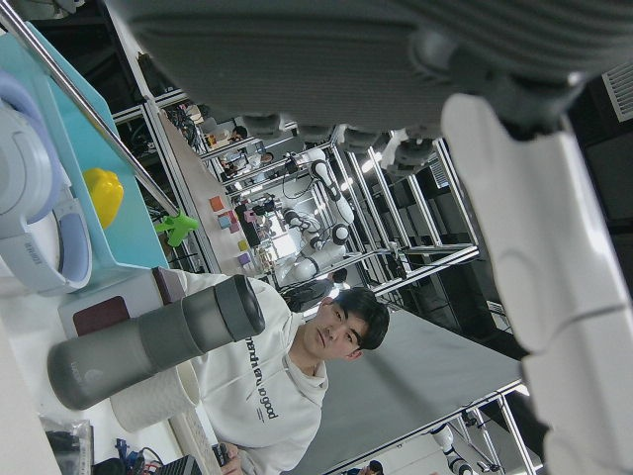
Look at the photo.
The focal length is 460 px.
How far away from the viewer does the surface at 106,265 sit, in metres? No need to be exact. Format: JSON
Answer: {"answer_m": 0.52}
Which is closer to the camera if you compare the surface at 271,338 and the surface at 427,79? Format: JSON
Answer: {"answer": "surface at 427,79"}
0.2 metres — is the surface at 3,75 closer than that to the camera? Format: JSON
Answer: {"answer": false}
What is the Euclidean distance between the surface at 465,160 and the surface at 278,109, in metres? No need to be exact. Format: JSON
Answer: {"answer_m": 0.04}
